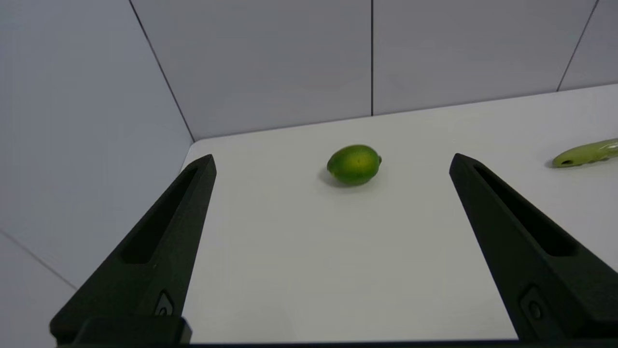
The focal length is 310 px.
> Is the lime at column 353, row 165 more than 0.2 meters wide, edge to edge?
No.
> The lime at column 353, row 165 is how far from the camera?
Roughly 0.496 meters from the viewpoint.
